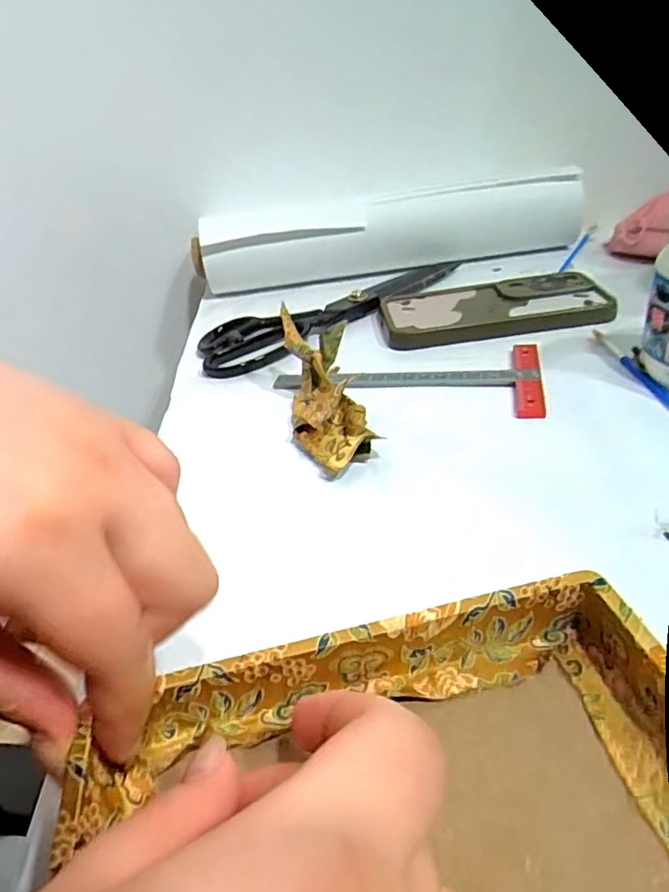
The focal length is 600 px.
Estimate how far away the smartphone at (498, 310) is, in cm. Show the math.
Opposite edges: (379, 325), (610, 294)
Physical size across the view ≈ 17.5 cm
Apparent size = √((610 − 379)² + (325 − 294)²) = 233 px
Depth = focal length × physical size / apparent size = 600 × 17.5 / 233 = 45.1 cm
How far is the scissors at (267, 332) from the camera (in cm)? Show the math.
Opposite edges: (196, 353), (459, 264)
Physical size across the view ≈ 22.2 cm
Apparent size = √((459 − 196)² + (353 − 264)²) = 278 px
Depth = focal length × physical size / apparent size = 600 × 22.2 / 278 = 47.9 cm
